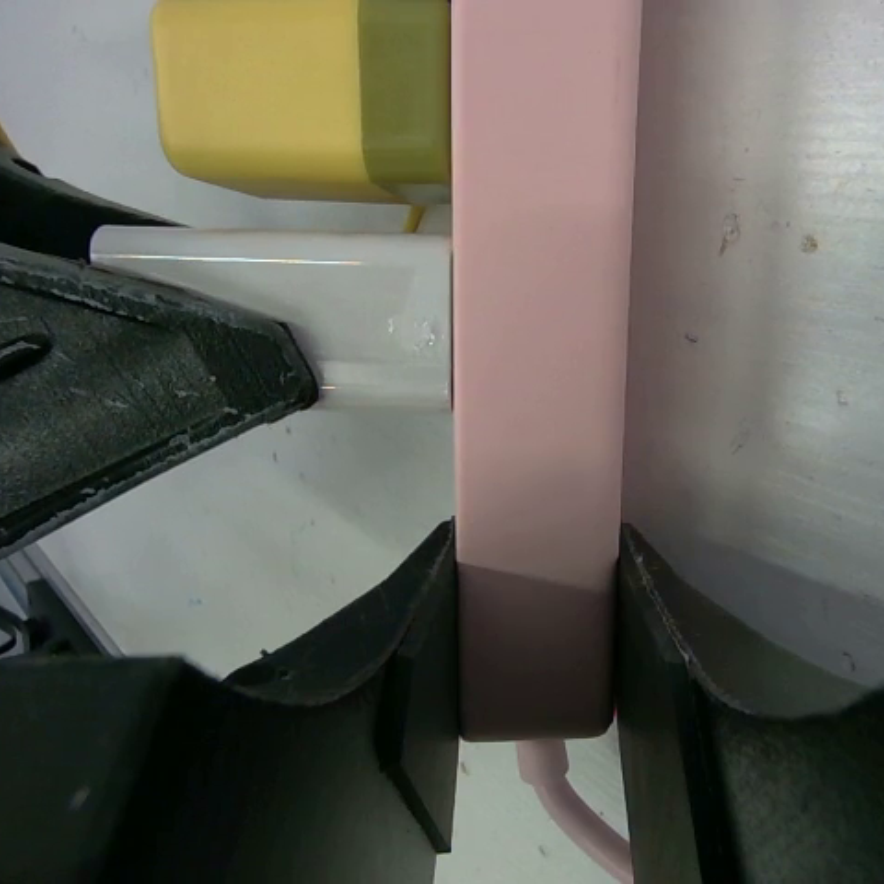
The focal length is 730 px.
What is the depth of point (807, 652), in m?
0.128
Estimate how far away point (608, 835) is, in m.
0.147
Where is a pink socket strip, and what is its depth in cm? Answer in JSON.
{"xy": [546, 69], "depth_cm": 10.0}
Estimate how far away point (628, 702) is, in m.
0.119
